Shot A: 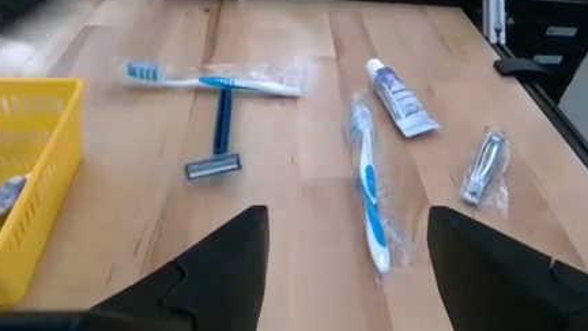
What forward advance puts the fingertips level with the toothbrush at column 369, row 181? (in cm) 19.2
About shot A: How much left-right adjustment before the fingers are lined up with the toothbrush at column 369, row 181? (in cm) right 3.1
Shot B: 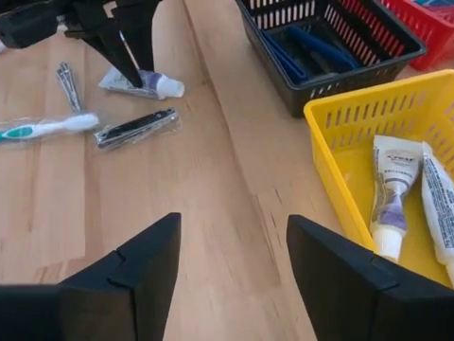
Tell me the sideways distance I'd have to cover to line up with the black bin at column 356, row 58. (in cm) right 13.2
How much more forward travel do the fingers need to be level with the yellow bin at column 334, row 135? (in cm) 13.6
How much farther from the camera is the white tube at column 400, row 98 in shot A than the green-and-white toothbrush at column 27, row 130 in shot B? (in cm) 8.5
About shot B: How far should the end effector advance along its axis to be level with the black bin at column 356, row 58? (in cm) 22.7
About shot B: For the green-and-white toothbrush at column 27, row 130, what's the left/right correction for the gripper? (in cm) left 19.3
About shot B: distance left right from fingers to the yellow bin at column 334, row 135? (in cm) right 8.4
